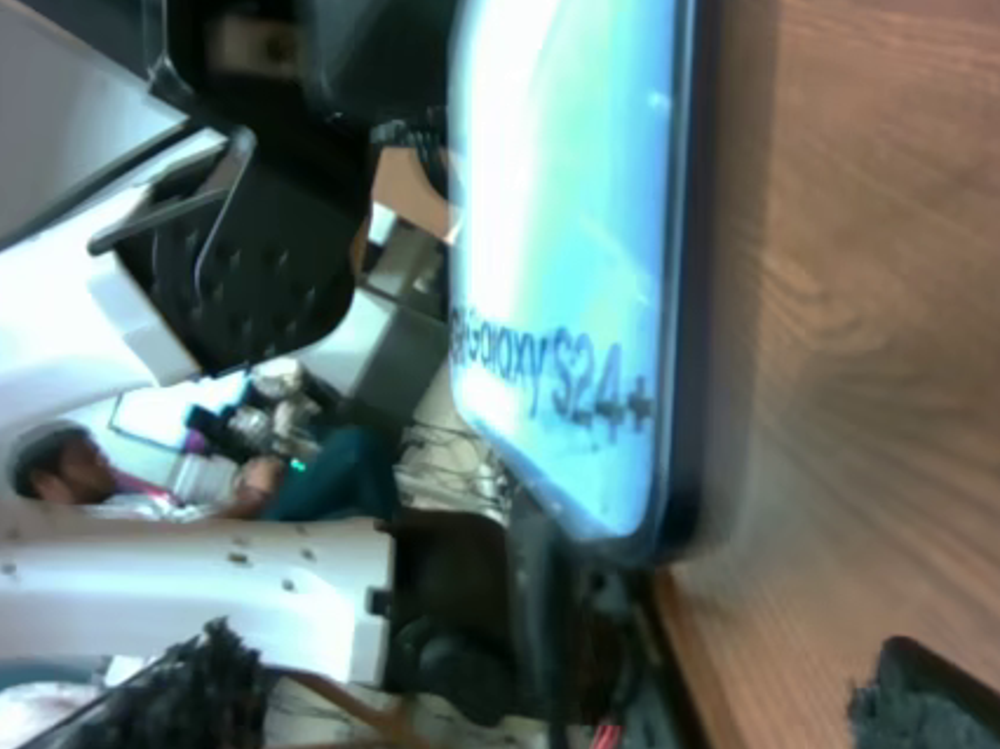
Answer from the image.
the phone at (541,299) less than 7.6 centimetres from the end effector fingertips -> Yes
